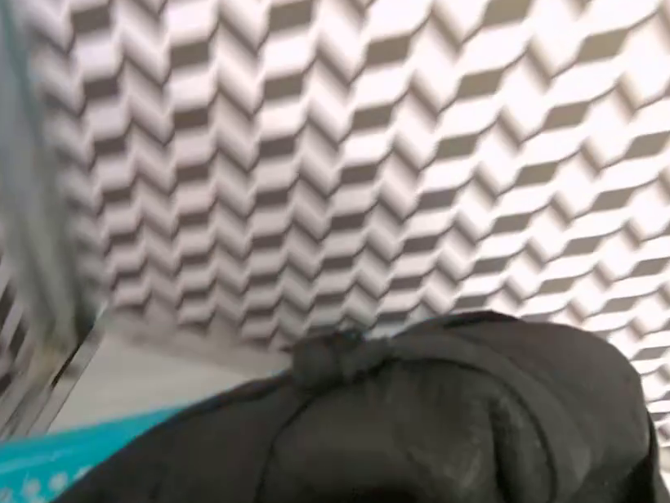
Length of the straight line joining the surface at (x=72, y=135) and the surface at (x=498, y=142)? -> 28.0 centimeters
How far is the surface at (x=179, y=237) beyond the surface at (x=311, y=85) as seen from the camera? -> 12.2 centimeters
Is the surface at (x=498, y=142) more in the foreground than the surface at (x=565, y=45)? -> no
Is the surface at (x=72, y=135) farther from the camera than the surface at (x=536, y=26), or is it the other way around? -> the surface at (x=72, y=135)
